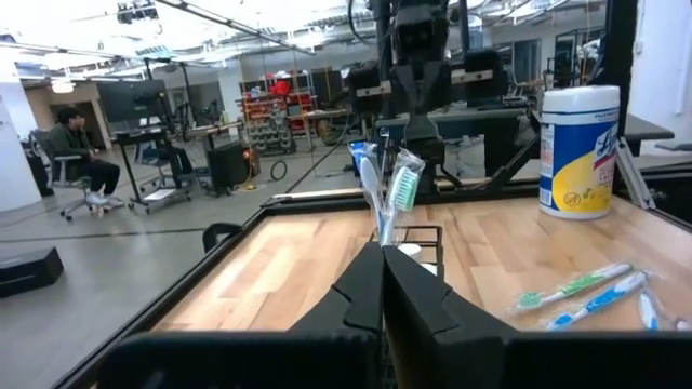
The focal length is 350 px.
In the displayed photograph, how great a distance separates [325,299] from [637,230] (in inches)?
24.87

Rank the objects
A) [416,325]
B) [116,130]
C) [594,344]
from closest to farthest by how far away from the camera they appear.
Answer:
[594,344] → [416,325] → [116,130]

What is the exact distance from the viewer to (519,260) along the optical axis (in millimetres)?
476

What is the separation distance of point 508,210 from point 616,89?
0.251 meters

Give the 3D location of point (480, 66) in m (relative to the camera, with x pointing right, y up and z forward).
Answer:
(0.163, 0.163, 0.431)

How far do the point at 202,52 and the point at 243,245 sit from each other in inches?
191.14

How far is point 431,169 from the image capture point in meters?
0.711

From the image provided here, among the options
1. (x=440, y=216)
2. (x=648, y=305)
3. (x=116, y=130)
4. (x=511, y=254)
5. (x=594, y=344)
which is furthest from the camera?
(x=116, y=130)

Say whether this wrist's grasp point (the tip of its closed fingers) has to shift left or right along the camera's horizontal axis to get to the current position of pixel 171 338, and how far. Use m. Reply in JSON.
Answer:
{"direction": "left", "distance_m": 0.028}

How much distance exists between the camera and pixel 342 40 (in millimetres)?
4792

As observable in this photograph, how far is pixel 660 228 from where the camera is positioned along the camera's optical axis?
52.3 centimetres

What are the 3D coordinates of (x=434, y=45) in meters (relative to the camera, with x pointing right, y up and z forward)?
(0.101, 0.180, 0.413)

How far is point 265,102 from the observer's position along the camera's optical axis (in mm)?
4691

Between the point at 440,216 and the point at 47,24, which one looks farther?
the point at 47,24

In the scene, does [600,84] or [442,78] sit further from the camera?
[600,84]

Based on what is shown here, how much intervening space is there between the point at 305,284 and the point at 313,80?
4.601 metres

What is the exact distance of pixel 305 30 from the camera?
4.728 meters

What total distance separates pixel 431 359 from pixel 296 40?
17.138 feet

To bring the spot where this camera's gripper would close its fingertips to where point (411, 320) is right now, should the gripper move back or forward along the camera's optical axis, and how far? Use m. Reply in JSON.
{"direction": "back", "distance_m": 0.038}

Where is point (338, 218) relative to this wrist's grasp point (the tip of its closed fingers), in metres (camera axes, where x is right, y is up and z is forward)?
(-0.030, -0.023, 0.590)

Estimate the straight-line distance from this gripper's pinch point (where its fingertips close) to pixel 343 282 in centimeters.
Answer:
3.4

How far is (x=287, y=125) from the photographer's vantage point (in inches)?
186.02

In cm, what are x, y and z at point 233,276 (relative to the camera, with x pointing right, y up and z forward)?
(-17.3, -11.7, 52.2)

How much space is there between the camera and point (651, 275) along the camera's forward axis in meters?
0.414

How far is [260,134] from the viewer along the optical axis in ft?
15.445

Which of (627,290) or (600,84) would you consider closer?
(627,290)

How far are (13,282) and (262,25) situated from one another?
152.15 inches
